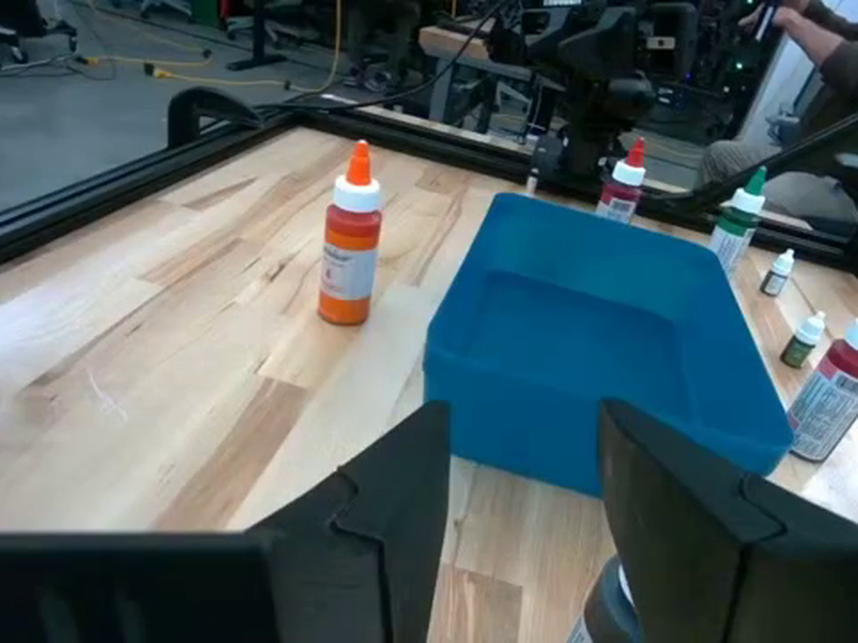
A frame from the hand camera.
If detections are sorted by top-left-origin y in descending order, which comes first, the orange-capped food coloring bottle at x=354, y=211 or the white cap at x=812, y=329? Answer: the white cap
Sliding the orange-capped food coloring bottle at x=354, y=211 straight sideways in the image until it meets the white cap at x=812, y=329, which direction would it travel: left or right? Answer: right
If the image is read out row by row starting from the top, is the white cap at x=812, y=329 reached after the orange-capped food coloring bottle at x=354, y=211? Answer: yes
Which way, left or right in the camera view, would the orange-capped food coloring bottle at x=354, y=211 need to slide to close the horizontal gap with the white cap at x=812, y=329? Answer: right
